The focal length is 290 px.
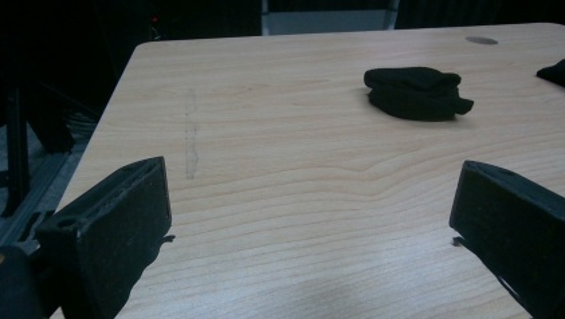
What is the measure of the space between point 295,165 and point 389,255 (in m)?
0.091

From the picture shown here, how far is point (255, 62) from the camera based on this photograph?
38.7 cm

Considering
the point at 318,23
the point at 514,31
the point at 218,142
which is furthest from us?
the point at 318,23

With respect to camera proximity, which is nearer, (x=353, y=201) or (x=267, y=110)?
(x=353, y=201)

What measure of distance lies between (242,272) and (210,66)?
11.61 inches

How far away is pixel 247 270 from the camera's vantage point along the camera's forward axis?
15.0 centimetres

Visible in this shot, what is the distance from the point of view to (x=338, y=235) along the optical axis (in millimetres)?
168

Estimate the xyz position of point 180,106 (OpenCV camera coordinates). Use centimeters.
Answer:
(-10.1, -5.3, 28.9)

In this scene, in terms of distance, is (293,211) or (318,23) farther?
(318,23)

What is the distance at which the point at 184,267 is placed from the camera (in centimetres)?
15.1

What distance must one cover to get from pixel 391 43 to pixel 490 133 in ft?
0.875

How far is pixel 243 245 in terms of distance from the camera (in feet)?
0.530

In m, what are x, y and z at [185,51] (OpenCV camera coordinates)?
(-0.139, -0.156, 0.419)

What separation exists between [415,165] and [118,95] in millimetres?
296

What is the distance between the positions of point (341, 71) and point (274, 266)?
28.2cm

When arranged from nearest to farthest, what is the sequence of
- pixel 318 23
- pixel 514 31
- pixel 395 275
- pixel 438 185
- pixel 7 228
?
1. pixel 395 275
2. pixel 438 185
3. pixel 514 31
4. pixel 7 228
5. pixel 318 23

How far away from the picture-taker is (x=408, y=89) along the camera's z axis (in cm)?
26.9

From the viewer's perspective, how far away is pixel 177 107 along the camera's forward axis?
28.7cm

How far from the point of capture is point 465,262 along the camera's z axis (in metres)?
0.154

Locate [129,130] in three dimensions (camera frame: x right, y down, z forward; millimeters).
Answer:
(-133, -25, 253)

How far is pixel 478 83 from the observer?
0.343m

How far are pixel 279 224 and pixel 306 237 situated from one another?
18 mm

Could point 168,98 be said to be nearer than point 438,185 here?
No
